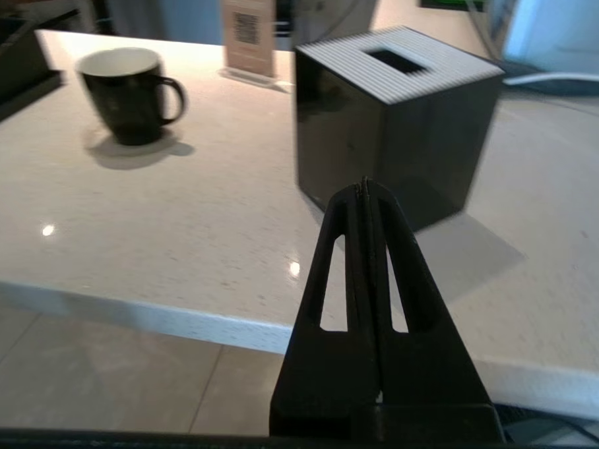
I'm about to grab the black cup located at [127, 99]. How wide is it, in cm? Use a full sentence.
The real-world width of the black cup located at [127, 99] is close to 8.7cm.
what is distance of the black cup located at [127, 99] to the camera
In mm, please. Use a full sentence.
The black cup located at [127, 99] sits 470mm from the camera.
